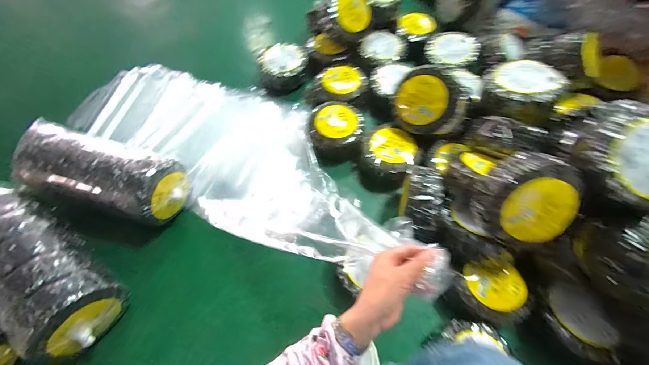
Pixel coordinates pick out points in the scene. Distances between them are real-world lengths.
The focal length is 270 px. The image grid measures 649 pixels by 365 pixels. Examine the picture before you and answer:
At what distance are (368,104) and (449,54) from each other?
0.379 meters

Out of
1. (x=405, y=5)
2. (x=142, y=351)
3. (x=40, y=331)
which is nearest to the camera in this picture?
(x=40, y=331)

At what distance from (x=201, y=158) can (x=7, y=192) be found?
0.504 m

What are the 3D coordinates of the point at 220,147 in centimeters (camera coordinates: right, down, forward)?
(-39.0, -13.0, 102.0)

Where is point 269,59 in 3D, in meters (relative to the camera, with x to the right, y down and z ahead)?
(-0.216, -0.486, 1.085)

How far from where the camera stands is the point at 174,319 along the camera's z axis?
77.2 cm

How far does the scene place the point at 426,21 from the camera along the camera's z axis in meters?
1.183

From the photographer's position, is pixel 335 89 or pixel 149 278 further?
pixel 335 89

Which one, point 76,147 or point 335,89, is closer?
point 76,147

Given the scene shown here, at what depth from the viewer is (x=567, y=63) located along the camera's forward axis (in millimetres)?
918

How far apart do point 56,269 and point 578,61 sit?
160.3 centimetres

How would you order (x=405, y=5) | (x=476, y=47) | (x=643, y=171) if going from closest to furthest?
(x=643, y=171), (x=476, y=47), (x=405, y=5)

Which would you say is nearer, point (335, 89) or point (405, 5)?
point (335, 89)

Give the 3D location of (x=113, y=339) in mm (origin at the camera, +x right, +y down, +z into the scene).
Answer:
(-571, 424, 740)

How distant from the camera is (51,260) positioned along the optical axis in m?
0.643

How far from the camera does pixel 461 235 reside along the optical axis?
2.240ft

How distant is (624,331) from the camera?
0.658 m

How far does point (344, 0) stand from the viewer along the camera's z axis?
1043 mm

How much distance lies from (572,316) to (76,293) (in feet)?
3.758

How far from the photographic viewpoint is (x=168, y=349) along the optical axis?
736 mm

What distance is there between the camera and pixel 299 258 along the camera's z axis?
0.799 m

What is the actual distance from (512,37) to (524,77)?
373 mm

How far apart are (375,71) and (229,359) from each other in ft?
3.464
